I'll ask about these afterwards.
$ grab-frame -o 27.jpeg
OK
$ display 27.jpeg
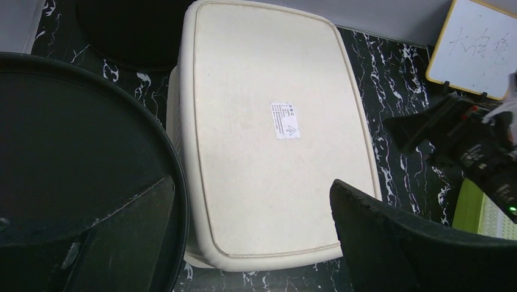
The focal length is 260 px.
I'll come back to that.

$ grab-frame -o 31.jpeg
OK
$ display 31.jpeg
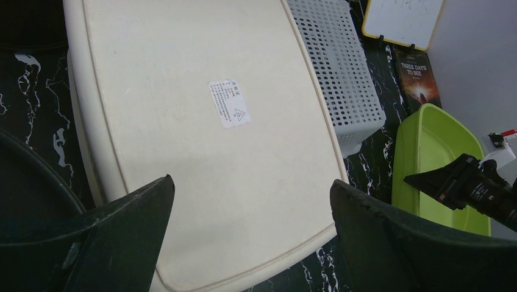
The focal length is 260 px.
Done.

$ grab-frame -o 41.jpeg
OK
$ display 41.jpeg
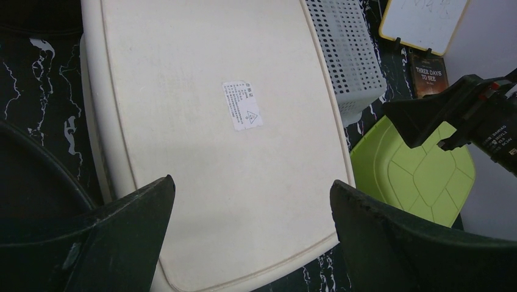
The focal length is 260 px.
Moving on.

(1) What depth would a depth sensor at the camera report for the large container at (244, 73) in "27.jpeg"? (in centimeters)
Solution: The depth of the large container at (244, 73) in "27.jpeg" is 32.1 cm.
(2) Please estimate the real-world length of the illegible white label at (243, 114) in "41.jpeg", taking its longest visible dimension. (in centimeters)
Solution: The estimated length of the illegible white label at (243, 114) in "41.jpeg" is 4.7 cm.
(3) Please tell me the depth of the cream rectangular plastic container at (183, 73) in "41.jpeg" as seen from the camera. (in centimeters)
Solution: The camera sees the cream rectangular plastic container at (183, 73) in "41.jpeg" at a depth of 22.8 cm.
